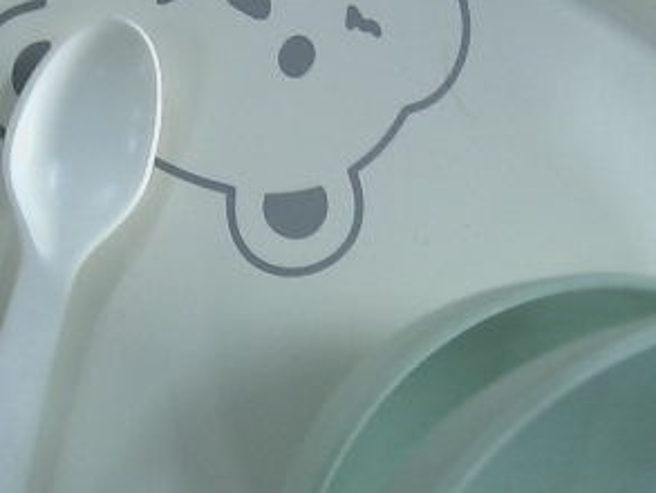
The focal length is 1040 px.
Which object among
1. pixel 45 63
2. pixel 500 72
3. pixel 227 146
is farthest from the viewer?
pixel 500 72

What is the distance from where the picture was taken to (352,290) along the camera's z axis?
26.2cm

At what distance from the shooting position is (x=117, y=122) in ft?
0.754

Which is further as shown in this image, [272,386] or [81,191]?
[272,386]

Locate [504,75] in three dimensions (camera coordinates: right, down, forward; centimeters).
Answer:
(4.5, -4.4, 27.2)

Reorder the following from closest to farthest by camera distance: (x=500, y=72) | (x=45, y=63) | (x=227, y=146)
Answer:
(x=45, y=63)
(x=227, y=146)
(x=500, y=72)

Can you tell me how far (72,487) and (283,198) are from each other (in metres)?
0.085

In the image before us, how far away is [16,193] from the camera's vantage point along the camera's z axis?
8.80 inches

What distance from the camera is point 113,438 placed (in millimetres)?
244

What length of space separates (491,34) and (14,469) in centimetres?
15.8

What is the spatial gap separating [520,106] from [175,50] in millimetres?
92

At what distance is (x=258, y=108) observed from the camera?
0.250 metres

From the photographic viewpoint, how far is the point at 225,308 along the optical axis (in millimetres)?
251

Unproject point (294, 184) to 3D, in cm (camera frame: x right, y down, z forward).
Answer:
(-0.8, -1.5, 25.5)

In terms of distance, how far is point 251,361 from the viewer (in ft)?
0.835

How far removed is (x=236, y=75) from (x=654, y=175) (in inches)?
4.70

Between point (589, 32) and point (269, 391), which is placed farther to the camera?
point (589, 32)

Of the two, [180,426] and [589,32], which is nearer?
[180,426]

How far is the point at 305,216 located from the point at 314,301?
2.1cm

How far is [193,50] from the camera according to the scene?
0.798 feet

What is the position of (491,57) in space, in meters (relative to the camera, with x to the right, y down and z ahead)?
(0.042, -0.049, 0.271)

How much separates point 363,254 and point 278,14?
0.206 feet

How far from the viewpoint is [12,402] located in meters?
0.230
